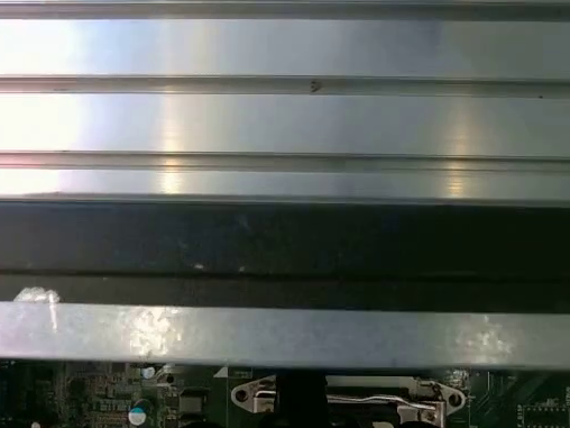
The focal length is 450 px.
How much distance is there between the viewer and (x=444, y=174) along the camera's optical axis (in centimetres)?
23.4

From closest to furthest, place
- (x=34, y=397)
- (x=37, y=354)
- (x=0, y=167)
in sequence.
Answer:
1. (x=37, y=354)
2. (x=34, y=397)
3. (x=0, y=167)

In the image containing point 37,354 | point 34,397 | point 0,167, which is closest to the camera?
point 37,354

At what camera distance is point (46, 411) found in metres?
0.20

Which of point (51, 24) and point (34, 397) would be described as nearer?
point (34, 397)

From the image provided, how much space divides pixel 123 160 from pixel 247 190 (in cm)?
6.7

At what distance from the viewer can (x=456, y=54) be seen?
0.763 ft

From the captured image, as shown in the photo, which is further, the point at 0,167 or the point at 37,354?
the point at 0,167

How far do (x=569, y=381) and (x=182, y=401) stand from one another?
0.559 feet

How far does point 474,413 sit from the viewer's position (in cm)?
19.6

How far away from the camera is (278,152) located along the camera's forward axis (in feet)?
0.76

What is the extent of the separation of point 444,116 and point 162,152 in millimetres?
148

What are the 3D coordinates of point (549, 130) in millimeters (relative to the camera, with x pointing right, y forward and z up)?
(137, 233, 43)

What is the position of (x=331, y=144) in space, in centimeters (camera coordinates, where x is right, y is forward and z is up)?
(2.4, 23.2, 3.6)

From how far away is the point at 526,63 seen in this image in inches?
9.15

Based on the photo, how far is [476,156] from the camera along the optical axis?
0.764 feet

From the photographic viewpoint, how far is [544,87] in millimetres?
233

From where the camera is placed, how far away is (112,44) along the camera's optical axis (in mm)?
231

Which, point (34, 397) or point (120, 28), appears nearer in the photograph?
point (34, 397)

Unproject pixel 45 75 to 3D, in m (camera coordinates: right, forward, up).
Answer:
(-0.126, 0.229, 0.072)

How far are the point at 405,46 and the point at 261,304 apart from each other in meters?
0.21

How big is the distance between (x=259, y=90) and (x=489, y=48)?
0.12m

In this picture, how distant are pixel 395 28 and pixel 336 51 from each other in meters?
0.03
